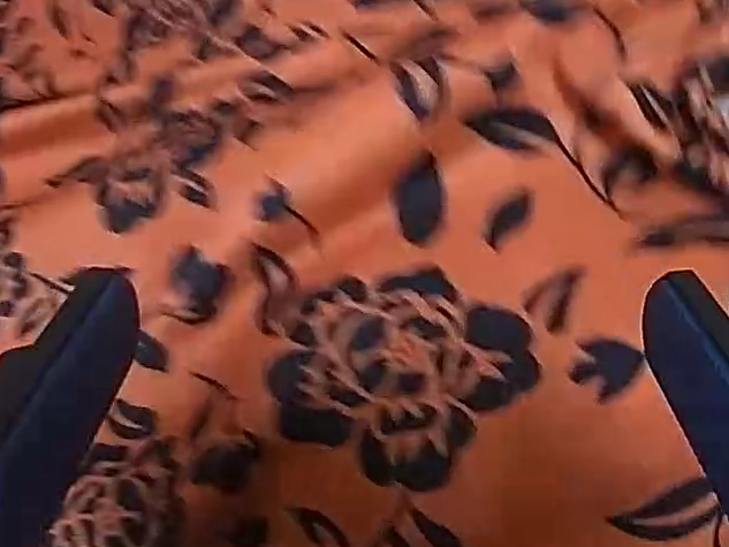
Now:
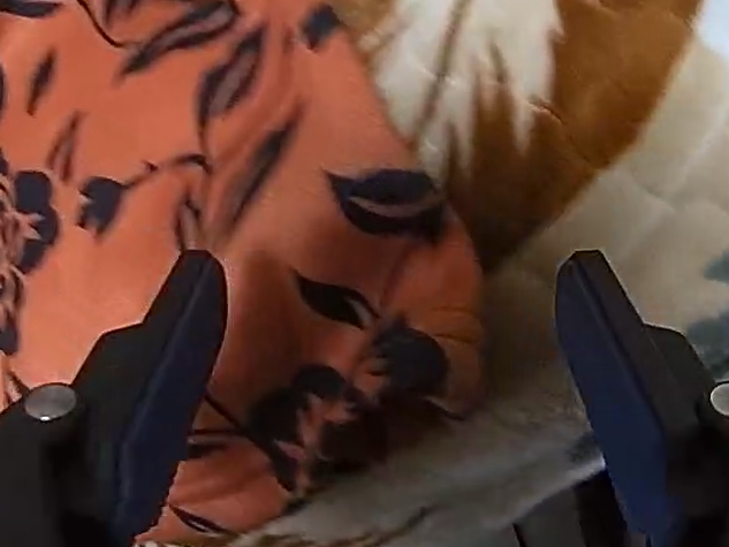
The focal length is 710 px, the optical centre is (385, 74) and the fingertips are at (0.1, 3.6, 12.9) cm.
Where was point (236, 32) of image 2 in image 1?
out of view
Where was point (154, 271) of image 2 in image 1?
[680, 442]
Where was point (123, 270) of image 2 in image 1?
[638, 436]
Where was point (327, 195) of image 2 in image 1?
out of view
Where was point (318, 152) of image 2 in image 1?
out of view
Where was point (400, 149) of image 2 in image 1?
out of view
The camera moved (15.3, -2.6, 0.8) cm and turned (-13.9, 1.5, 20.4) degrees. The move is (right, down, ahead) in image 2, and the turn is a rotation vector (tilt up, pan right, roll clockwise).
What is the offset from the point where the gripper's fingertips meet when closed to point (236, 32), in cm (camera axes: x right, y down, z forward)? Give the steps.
Same point in image 1: out of view, so can't triangulate
Depth ≈ 18.5 cm
Right of the camera = (x - centre x) * depth / focal length = (236 - 385) * 18.5 / 710 = -3.9 cm
Down from the camera = (y - centre y) * depth / focal length = (32 - 74) * 18.5 / 710 = -1.1 cm
Offset = (right, down, depth) - fingertips = (-3.9, -1.1, 18.5) - (0.1, 3.6, 12.9) = (-4.0, -4.7, 5.6) cm
Would closing now pinch that exact spot? no
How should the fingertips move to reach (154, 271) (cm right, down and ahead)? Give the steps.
Same point in image 1: (680, 442)
Lens distortion: too large to triangulate
Depth ≈ 16.9 cm
Right of the camera ≈ -5.9 cm
Down from the camera ≈ 5.0 cm
Offset = (right, down, depth) - fingertips = (-5.9, 5.0, 16.9) - (0.1, 3.6, 12.9) = (-6.0, 1.4, 4.0) cm
Would closing now pinch that exact spot? no
